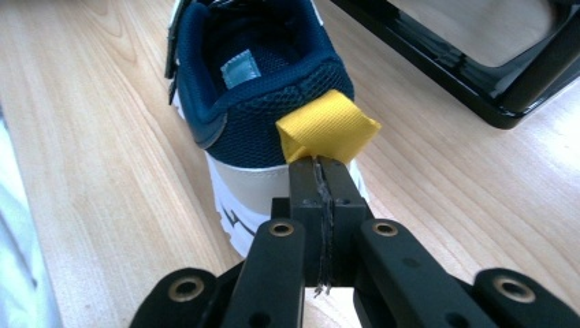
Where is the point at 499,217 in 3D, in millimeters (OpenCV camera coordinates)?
(124, 32, 174)

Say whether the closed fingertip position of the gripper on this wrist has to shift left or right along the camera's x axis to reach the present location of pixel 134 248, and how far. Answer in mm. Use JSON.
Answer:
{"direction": "left", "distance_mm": 96}

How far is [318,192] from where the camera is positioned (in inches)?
3.30

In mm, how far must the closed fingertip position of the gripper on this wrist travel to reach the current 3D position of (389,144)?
107

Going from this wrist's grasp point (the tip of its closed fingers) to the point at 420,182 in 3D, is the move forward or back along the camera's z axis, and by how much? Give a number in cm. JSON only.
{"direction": "forward", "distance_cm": 7.3}

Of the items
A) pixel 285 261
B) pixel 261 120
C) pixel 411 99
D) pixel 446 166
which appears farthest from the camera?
pixel 411 99

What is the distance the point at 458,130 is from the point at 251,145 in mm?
169

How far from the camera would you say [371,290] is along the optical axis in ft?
0.23

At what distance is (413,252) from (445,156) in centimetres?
15.4

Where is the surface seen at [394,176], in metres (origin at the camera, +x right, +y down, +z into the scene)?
(0.066, 0.009, 0.188)

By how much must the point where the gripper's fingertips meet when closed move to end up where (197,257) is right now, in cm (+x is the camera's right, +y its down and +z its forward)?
(-5.9, 4.5, 5.1)

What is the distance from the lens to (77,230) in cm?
17.2

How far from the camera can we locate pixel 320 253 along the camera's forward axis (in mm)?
78

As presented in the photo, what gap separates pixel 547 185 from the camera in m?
0.18

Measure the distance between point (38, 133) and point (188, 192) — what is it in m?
0.12

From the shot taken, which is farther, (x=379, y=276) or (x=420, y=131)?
(x=420, y=131)

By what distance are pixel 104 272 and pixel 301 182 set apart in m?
0.14

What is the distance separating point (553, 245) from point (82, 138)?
300 mm

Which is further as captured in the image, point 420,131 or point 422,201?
point 420,131

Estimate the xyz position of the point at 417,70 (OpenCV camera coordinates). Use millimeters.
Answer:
(102, -74, 235)

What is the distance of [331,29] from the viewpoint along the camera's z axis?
0.26 metres

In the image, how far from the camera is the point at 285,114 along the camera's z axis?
0.10 metres

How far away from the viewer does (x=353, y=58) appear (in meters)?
0.24

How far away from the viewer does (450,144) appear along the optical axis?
7.86 inches

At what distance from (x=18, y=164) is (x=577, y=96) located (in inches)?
15.60

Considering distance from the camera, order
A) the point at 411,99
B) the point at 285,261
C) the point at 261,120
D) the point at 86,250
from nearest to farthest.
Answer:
1. the point at 285,261
2. the point at 261,120
3. the point at 86,250
4. the point at 411,99

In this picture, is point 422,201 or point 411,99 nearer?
point 422,201
